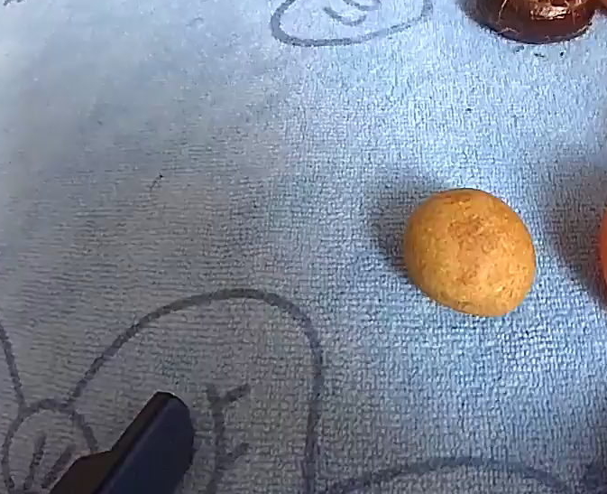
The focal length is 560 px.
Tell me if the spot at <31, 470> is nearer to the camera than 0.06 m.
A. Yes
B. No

B

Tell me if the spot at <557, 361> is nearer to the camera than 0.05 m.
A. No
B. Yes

A

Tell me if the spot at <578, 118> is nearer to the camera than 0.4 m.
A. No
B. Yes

B

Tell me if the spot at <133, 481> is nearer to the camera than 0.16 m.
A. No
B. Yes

B

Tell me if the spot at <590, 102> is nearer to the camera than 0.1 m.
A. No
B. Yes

A

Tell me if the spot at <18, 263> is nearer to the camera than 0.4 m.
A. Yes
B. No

A

